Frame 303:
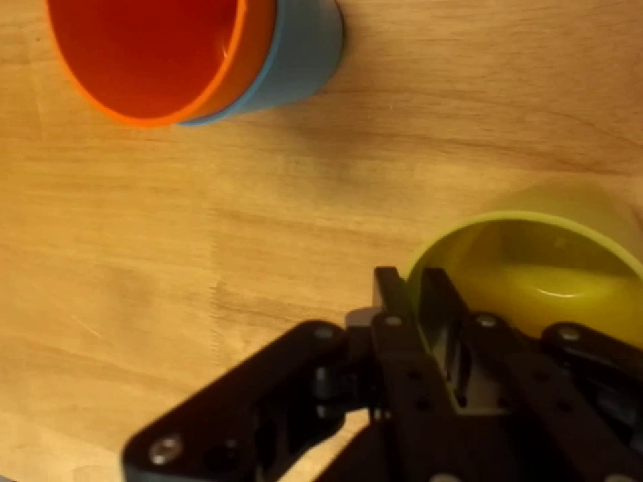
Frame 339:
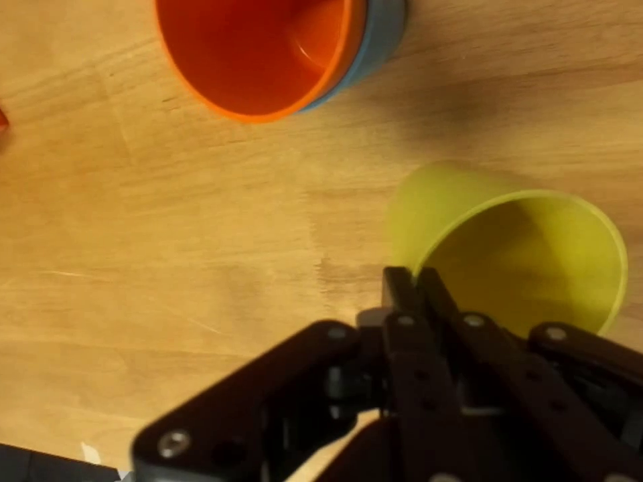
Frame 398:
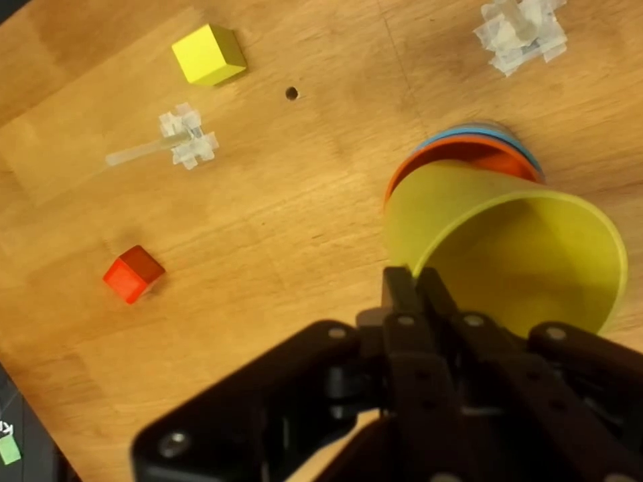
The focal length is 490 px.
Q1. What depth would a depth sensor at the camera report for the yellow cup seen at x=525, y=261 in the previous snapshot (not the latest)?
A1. ~0.207 meters

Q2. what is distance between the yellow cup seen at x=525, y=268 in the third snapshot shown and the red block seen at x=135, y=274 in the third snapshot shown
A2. ~0.343 meters

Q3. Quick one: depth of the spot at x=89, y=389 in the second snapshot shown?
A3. ~0.477 meters

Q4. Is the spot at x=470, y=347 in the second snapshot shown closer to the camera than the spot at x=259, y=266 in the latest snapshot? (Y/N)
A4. Y

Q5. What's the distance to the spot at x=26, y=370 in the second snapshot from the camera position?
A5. ~0.512 meters

